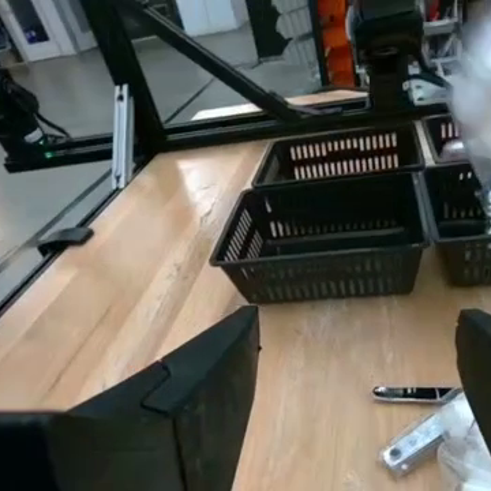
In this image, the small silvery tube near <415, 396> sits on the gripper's right.
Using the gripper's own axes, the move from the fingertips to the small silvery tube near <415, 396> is 5.0 cm to the right, 11.6 cm down and 11.3 cm forward.
